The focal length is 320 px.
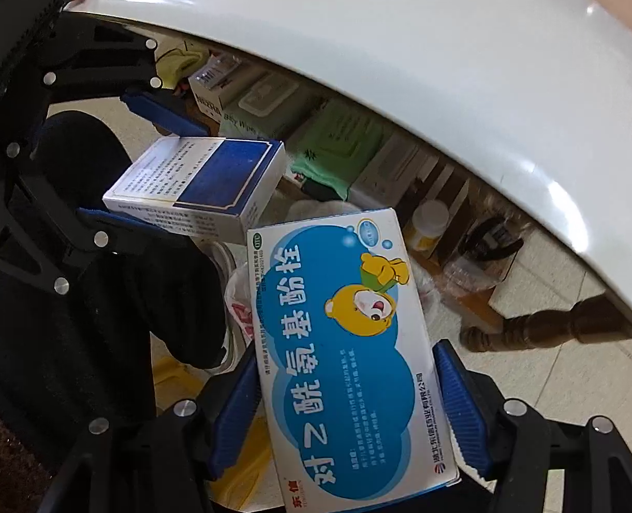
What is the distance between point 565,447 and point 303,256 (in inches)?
4.28

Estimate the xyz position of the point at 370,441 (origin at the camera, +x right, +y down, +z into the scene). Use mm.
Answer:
(16, 60, 89)

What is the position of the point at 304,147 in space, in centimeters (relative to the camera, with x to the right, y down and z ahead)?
(-2.0, -16.4, 46.1)

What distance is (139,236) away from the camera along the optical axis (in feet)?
0.45

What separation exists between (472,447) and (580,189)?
0.13 m

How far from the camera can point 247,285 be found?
441 mm

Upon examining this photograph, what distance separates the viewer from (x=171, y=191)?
138 mm

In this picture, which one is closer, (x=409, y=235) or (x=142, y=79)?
(x=142, y=79)

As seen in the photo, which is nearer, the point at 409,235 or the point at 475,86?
the point at 475,86

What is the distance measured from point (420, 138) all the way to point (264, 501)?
70.5 cm

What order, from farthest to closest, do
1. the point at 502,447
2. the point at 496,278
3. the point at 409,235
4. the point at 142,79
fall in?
the point at 409,235, the point at 496,278, the point at 142,79, the point at 502,447

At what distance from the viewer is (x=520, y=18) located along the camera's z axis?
14.1cm

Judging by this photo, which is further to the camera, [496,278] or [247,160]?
[496,278]

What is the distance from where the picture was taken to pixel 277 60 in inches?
5.99

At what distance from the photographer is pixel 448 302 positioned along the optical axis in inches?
18.77

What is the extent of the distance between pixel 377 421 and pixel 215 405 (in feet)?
0.17

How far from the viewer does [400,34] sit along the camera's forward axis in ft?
0.48

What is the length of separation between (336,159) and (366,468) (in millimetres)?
427

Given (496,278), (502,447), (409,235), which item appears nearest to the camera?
(502,447)

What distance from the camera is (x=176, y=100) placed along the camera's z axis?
0.15 m

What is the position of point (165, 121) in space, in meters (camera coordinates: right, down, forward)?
(-0.087, -0.077, 0.156)

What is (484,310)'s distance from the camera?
0.44m

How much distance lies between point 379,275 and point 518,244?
1.153 feet
